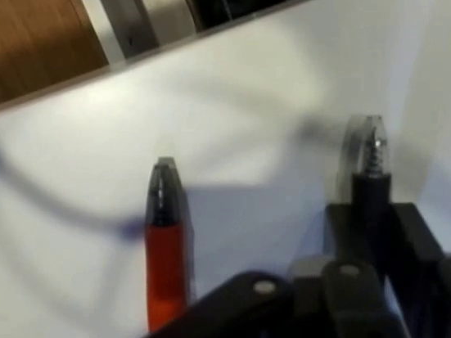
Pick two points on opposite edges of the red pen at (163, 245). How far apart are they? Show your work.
Physical span ~ 1.0 cm
Endpoints: (145, 246), (185, 244)
Apparent span = sqrt((185 - 145)**2 + (246 - 244)**2) = 40 px
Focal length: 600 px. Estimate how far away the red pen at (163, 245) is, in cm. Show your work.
Depth = focal length * physical span / apparent span = 600 * 1.0 / 40 = 15.0 cm
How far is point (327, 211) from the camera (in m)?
0.163
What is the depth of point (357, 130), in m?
0.165
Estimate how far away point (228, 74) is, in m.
0.158
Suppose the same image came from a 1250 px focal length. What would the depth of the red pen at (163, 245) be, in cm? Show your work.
Depth = focal length * physical span / apparent span = 1250 * 1.0 / 40 = 31.2 cm
